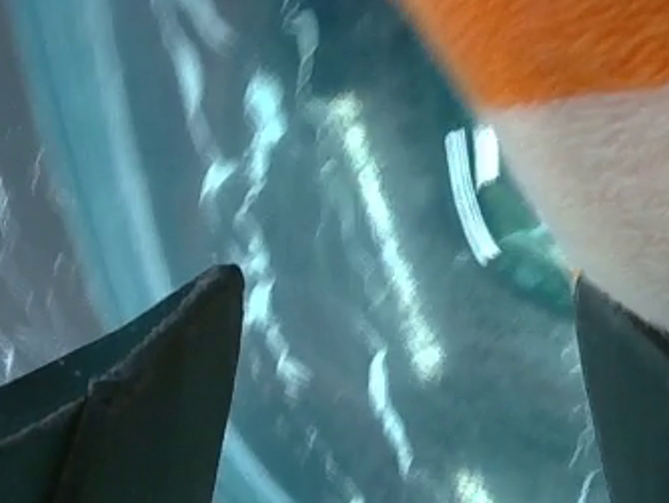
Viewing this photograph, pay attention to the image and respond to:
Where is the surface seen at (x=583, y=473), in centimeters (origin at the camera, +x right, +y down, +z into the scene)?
(7.1, 6.3, 22.3)

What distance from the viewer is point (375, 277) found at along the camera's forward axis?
0.233m

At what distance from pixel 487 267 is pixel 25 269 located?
0.222 metres

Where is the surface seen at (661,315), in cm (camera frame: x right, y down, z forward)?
(4.3, 0.8, 9.9)

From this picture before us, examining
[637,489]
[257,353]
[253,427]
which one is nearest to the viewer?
[637,489]

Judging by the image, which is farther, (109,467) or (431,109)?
(431,109)

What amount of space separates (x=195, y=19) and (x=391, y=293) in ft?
0.318

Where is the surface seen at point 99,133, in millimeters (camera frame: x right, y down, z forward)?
(-80, -41, 274)

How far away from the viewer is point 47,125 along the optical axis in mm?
290

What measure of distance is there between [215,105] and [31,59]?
8.3cm

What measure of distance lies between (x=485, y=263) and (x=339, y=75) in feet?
0.207

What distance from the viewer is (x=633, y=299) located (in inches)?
4.06

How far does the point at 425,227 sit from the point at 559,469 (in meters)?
0.082

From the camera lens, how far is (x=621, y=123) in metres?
0.091

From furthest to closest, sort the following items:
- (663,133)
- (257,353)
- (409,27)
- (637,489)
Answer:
(257,353) > (409,27) > (637,489) > (663,133)

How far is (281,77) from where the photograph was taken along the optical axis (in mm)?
216

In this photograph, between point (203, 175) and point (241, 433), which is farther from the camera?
point (241, 433)

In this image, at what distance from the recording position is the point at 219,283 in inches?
5.38

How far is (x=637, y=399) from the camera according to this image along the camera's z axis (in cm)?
10.8

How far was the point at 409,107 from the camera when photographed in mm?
197

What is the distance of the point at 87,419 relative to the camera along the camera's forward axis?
8.5 centimetres

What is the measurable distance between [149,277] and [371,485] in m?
0.110
